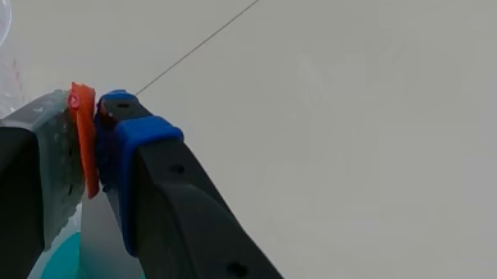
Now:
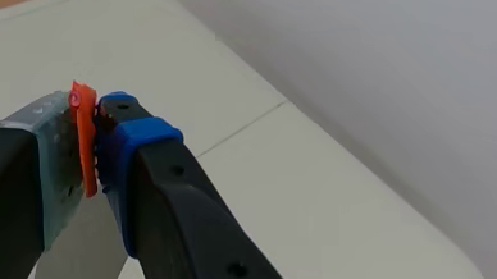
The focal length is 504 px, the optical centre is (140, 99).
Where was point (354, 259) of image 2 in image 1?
[496, 77]
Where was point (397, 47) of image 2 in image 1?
out of view
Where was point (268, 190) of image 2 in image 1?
[359, 18]
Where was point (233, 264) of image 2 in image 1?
on the gripper
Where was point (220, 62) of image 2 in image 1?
out of view
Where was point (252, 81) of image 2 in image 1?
out of view
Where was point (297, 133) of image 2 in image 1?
out of view
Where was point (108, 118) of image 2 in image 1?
on the gripper
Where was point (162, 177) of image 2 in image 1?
on the gripper
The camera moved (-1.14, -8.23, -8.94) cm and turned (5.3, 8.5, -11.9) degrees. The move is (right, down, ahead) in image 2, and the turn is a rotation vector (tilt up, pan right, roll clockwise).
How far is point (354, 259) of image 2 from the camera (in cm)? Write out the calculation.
In image 1: (496, 77)
Lens distortion: too large to triangulate
Depth ≈ 44.7 cm
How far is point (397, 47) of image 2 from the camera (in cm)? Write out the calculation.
In image 1: out of view, so can't triangulate
Depth ≈ 59.4 cm
